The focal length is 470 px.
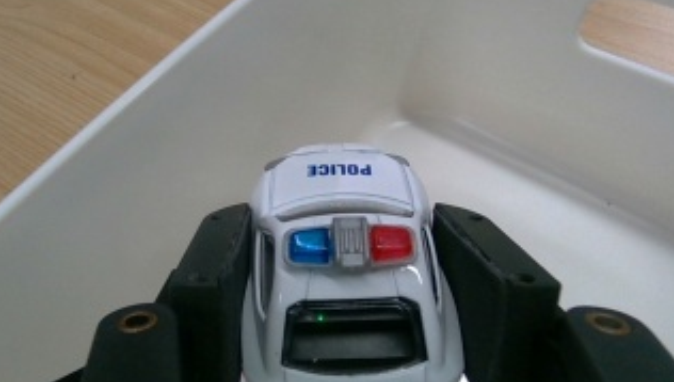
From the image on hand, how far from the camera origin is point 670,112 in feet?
0.506

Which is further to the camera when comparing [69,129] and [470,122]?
[69,129]

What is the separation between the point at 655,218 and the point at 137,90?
0.184m

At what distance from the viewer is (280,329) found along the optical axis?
0.252 feet

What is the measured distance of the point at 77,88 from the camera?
0.778ft

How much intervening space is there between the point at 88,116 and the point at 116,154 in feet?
0.469

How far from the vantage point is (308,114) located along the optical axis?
164 millimetres

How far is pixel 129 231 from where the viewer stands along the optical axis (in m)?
0.120

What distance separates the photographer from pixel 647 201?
17.9 centimetres

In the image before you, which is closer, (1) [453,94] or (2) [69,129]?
(1) [453,94]

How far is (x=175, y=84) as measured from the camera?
113 mm

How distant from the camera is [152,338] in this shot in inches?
2.36

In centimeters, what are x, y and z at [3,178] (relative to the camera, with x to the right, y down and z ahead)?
(-15.9, -0.6, 20.9)

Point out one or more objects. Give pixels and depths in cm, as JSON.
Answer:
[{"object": "white bin", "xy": [116, 203], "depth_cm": 11.3}]

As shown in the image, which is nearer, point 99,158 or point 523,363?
point 523,363

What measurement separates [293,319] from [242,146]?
0.256ft

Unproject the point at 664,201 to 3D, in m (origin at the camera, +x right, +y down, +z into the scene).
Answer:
(0.117, 0.004, 0.175)
